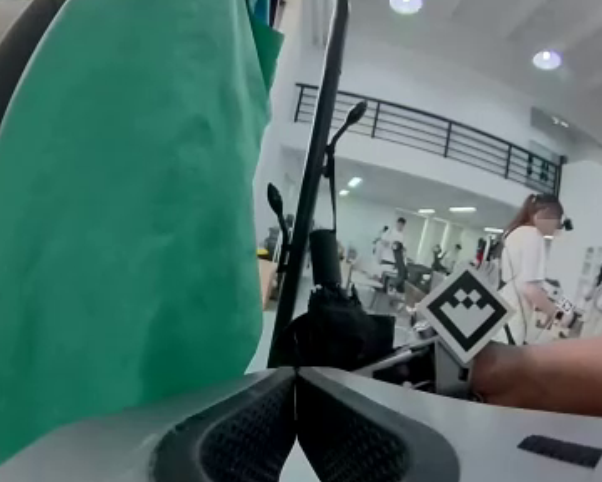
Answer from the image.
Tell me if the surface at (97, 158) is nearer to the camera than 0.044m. no
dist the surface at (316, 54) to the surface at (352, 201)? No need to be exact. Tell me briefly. Roughly 3.2m.
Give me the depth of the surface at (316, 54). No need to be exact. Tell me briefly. Its depth is about 4.6m.
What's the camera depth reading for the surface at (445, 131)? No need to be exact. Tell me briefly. 4.3m, roughly.
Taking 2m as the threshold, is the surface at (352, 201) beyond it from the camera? yes
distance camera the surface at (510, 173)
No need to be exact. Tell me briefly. Looks like 4.2m.
